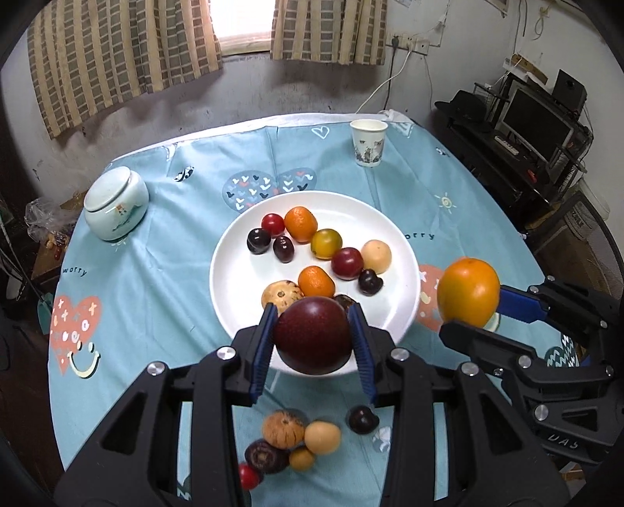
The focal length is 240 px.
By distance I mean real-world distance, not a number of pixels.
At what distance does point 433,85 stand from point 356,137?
1.01 m

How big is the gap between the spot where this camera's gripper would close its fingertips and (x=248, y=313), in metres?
0.15

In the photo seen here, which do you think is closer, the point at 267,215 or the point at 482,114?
the point at 267,215

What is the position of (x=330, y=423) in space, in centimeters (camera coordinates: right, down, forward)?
(1.8, 17.0, 18.5)

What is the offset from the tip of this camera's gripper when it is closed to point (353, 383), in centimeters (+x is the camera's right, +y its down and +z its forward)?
(4.5, 11.2, 9.5)

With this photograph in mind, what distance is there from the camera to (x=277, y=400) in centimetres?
21.4

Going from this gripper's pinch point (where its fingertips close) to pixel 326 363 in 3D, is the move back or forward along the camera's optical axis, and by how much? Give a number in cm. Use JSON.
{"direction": "back", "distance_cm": 3.3}

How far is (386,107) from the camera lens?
1.01 metres

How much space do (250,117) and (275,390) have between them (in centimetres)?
105.1

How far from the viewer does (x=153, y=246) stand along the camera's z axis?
31.5 cm

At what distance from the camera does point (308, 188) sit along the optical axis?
403mm

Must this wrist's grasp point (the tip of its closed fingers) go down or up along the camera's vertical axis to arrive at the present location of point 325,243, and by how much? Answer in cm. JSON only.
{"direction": "up", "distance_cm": 3.9}

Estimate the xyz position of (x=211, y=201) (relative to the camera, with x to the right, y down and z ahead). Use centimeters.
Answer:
(-16.8, -7.6, 37.2)

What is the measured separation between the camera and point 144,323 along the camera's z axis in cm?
24.7

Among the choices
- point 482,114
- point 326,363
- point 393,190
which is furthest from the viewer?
point 482,114

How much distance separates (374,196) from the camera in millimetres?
393

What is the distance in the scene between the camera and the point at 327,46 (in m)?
0.62

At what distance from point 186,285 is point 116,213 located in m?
0.18

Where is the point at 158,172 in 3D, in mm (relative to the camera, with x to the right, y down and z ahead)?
(-330, -160, 423)

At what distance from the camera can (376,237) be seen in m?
0.33

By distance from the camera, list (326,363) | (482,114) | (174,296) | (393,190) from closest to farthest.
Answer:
(326,363) → (174,296) → (393,190) → (482,114)

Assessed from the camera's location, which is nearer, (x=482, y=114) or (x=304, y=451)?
(x=304, y=451)

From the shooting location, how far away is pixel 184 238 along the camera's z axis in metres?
0.33

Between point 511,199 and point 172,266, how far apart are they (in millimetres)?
1140

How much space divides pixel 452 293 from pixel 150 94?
3.735 feet

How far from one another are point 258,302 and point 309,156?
1.001ft
